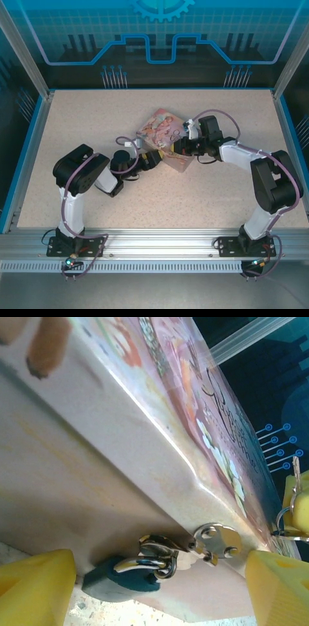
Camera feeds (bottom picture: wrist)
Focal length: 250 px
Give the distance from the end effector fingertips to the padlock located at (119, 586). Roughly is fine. 2 cm
